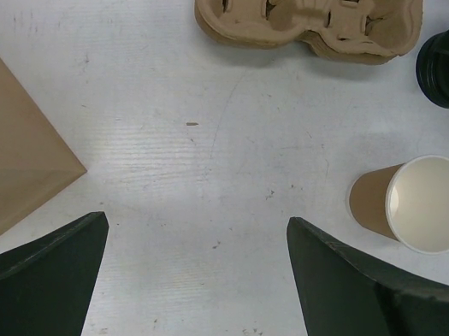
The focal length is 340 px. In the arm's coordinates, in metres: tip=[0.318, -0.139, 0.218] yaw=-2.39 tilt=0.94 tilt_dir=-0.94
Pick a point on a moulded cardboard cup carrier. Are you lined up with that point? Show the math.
Moulded cardboard cup carrier: pixel (354, 17)
Where the gripper would land if lowered vertically: (174, 207)
Offset right in the image ≈ 0.187 m
Offset up in the image ≈ 0.203 m
Image right, in the arm's axes = (cos(yaw), sin(yaw)) = (cos(-2.39), sin(-2.39)) = (-0.731, -0.683)
Image up, in the arm's axes = (-sin(yaw), cos(yaw)) = (0.683, -0.731)
Move = offset right · image right + offset up · image up = 0.187 · (-0.731, -0.683) + 0.203 · (0.683, -0.731) = (0.002, -0.276) m
New position = tip + move = (0.318, -0.139) + (0.002, -0.276) = (0.320, -0.415) m
Length of the move = √(0.002² + (-0.276)²) = 0.276 m
Lined up (within 0.02 m)? 0.276 ≥ 0.02, so no
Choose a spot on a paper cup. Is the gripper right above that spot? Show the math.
Paper cup: pixel (418, 203)
Where the gripper would land if lowered vertically: (174, 207)
Offset right in the image ≈ 0.274 m
Offset up in the image ≈ 0.006 m
Image right, in the arm's axes = (cos(yaw), sin(yaw)) = (cos(-2.39), sin(-2.39)) = (-0.731, -0.683)
Image up, in the arm's axes = (-sin(yaw), cos(yaw)) = (0.683, -0.731)
Move = offset right · image right + offset up · image up = 0.274 · (-0.731, -0.683) + 0.006 · (0.683, -0.731) = (-0.196, -0.192) m
New position = tip + move = (0.318, -0.139) + (-0.196, -0.192) = (0.122, -0.331) m
Length of the move = √((-0.196)² + (-0.192)²) = 0.274 m
Lined up (within 0.02 m)? 0.274 ≥ 0.02, so no
